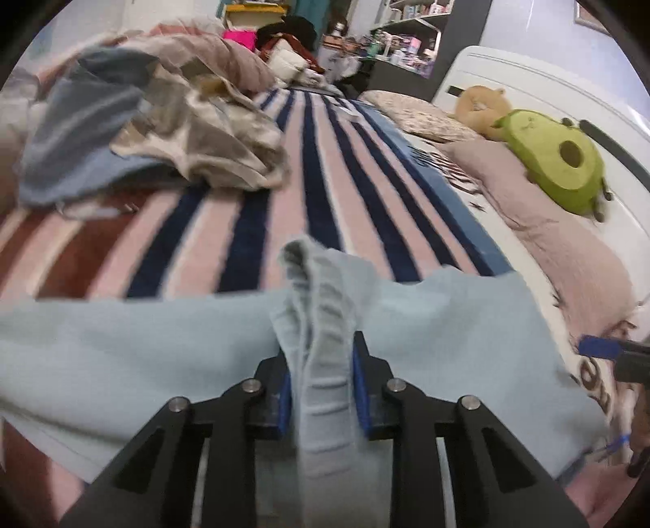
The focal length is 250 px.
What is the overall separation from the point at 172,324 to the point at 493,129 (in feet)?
3.244

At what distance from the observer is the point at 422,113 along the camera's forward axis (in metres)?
0.709

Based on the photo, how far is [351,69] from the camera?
4.109ft

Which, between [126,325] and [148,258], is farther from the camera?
[148,258]

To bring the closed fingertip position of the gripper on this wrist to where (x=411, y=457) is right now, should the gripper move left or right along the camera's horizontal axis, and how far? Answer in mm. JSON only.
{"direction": "right", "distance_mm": 23}

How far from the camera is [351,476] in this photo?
0.078 meters

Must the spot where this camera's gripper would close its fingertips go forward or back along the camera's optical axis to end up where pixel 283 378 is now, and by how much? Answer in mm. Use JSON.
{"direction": "back", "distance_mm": 43}

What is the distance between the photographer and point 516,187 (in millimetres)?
408

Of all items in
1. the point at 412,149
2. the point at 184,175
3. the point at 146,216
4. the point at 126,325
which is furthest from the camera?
the point at 412,149

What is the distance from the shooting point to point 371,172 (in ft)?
1.255

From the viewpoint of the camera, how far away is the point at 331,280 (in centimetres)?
12.6

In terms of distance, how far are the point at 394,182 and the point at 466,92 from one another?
0.963 m

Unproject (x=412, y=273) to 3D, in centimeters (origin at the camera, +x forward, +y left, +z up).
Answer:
(22.4, -8.5, 0.0)

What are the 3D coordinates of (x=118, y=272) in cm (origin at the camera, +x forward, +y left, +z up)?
(14.8, 16.0, 0.1)

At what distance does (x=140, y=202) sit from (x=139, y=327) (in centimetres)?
16.1

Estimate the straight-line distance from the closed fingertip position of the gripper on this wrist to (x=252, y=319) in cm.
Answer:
4.4

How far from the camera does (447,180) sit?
464 millimetres

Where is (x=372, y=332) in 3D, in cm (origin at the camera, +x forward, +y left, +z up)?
(15.0, -3.1, -3.7)

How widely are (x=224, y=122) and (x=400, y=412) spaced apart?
27.5 cm

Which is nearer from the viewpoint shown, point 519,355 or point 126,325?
point 126,325

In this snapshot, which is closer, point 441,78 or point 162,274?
point 162,274

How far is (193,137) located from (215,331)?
204mm

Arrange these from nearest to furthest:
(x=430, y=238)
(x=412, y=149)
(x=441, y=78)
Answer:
(x=430, y=238)
(x=412, y=149)
(x=441, y=78)

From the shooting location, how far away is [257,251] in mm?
198

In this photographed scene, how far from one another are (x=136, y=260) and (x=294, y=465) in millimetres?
183

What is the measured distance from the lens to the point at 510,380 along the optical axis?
143 mm

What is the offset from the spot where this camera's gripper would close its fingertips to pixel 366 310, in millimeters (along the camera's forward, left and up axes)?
(28, -28, 11)
